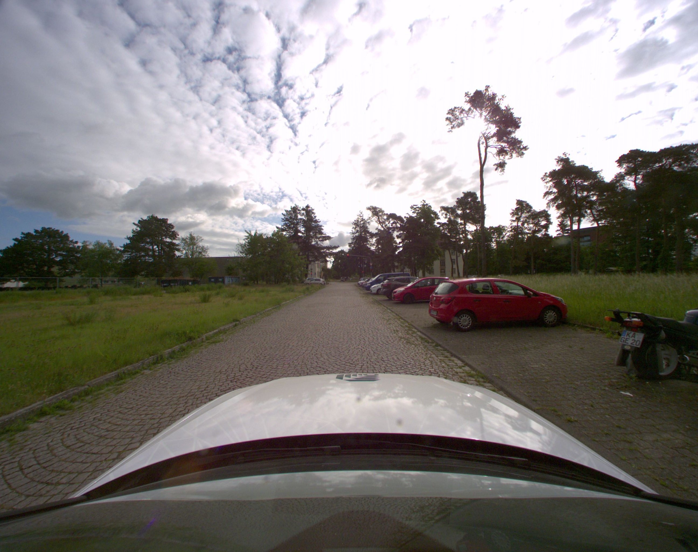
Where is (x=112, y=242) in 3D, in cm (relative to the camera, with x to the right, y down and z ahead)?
(-6470, -853, 7011)

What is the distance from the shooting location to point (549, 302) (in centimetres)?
747

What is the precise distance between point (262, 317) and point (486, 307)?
8.52 meters

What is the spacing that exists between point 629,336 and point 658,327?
0.32m

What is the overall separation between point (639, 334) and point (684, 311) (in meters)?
1.00

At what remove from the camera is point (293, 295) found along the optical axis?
73.4 ft

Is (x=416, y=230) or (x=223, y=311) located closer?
(x=223, y=311)

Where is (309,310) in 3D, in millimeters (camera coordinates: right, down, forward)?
(-2134, 1702, 12531)

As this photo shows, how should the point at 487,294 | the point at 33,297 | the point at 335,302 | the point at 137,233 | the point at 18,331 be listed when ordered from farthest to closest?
the point at 137,233, the point at 33,297, the point at 335,302, the point at 18,331, the point at 487,294

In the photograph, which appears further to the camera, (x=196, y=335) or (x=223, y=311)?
(x=223, y=311)

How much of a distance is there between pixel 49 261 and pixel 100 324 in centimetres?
9045

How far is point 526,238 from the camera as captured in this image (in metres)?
72.0

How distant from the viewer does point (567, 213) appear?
46.9m

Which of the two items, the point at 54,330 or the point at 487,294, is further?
the point at 54,330

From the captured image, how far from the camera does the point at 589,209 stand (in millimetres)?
45091

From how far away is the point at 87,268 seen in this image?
6976 centimetres

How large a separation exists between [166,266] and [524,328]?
7932 centimetres

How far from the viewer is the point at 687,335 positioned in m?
3.54

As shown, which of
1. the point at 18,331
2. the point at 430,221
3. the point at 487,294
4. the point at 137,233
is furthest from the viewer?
the point at 137,233

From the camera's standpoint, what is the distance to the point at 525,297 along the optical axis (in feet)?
24.5

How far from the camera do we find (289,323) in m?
9.00

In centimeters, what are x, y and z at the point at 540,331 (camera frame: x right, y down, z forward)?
(492, 149, 687)

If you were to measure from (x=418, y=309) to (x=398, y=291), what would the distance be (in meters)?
2.84
